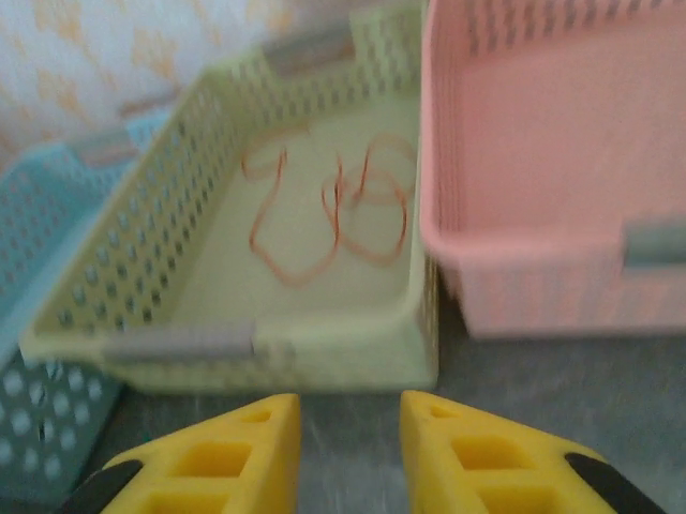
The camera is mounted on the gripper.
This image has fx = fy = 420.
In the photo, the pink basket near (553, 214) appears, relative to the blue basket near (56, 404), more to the right.
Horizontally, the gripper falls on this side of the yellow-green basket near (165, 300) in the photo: right
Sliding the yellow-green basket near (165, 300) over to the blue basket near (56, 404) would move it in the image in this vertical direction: down.
